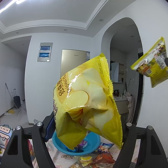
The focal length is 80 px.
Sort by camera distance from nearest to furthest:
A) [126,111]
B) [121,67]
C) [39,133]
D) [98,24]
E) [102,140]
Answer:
[39,133]
[102,140]
[98,24]
[126,111]
[121,67]

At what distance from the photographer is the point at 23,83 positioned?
3.05m

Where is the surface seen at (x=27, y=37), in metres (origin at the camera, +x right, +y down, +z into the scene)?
(-1.543, -1.292, 1.477)

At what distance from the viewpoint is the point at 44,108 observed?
169.7 cm

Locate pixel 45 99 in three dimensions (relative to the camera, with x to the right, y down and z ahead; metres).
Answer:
(-0.906, 0.364, 1.699)

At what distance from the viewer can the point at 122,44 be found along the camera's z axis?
1.85 meters

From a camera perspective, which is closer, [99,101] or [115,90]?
[99,101]

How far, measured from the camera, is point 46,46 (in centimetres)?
161.3

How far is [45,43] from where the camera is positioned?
1.59 meters

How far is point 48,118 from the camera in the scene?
0.272 ft

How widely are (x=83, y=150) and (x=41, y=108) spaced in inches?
64.33

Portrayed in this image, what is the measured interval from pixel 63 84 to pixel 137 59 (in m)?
2.49

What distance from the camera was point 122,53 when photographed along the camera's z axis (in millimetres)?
2241

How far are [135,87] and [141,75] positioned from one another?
0.37 meters

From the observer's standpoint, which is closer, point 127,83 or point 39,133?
point 39,133

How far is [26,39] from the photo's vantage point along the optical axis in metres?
1.55

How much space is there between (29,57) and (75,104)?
6.720ft
